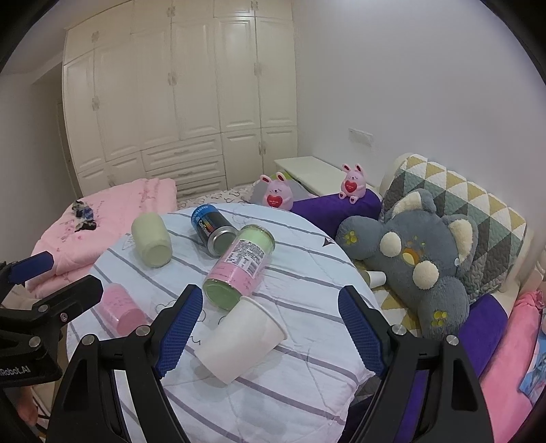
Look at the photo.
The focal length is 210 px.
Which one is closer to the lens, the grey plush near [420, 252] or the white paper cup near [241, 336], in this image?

The white paper cup.

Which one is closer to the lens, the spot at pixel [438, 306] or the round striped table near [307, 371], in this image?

The round striped table near [307, 371].

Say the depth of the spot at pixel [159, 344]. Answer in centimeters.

Approximately 6.4 cm.

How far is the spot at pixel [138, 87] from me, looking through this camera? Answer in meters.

Approximately 1.239 m.

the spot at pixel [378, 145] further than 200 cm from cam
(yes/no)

No.

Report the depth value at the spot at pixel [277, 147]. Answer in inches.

Approximately 79.5 in.

